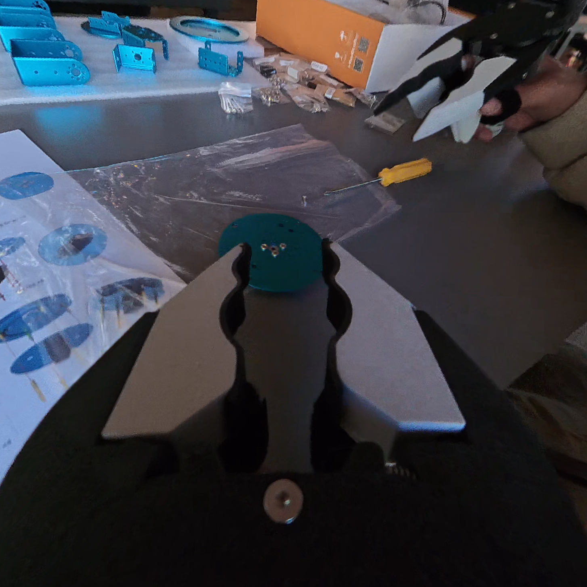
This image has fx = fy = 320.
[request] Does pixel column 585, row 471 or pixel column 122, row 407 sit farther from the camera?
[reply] Pixel column 585, row 471
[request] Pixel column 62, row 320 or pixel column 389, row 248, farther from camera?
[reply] Pixel column 389, row 248
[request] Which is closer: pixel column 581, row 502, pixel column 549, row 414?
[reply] Pixel column 581, row 502
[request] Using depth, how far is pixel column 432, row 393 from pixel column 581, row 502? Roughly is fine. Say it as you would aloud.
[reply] Ten inches
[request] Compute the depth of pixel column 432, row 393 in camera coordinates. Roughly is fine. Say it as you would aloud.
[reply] Three inches
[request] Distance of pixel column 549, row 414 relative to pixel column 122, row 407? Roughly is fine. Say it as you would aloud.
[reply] Thirteen inches
